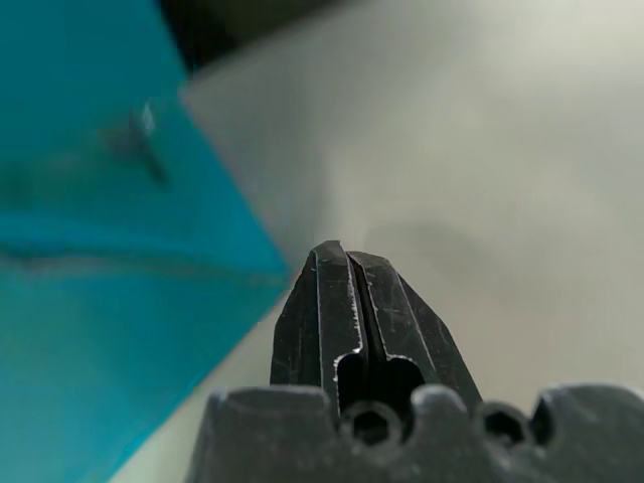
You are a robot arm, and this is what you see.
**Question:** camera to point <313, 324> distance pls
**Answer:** Its depth is about 2.5 inches.

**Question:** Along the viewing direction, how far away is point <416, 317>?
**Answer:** Depth: 2.7 inches.

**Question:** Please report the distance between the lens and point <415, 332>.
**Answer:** Maybe 2.5 inches.

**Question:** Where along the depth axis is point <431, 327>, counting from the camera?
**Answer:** Its depth is about 2.6 inches.

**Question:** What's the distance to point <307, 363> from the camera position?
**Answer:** Looks like 2.3 inches.

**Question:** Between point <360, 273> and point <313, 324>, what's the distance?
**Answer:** I'd say 0.7 inches.

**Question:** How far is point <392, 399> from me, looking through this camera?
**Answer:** Maybe 2.4 inches.

